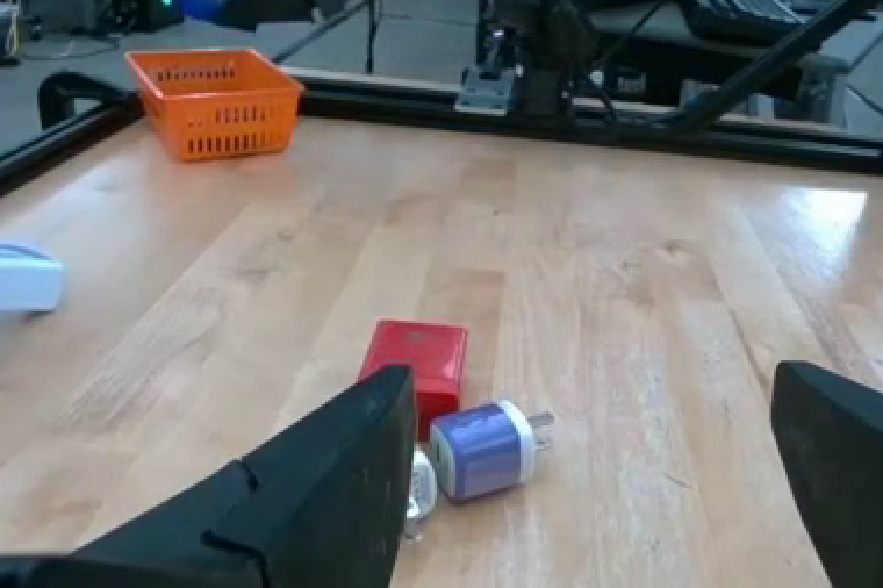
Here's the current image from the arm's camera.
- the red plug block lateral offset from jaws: Left by 2.2 in
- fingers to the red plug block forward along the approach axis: 8.5 in
